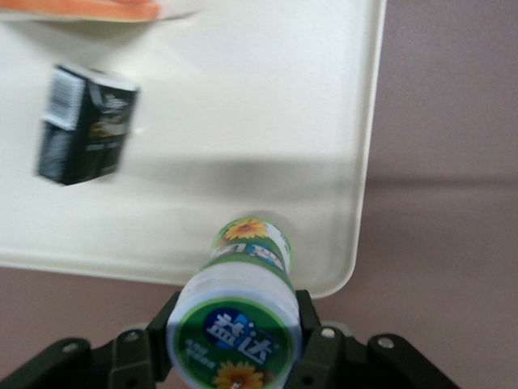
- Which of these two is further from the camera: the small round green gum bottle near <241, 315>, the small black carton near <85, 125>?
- The small black carton
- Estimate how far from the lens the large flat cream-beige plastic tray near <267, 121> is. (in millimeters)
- 228 millimeters
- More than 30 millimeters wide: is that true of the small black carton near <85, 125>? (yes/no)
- Yes
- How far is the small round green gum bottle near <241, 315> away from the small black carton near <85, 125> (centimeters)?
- 15.8 centimeters
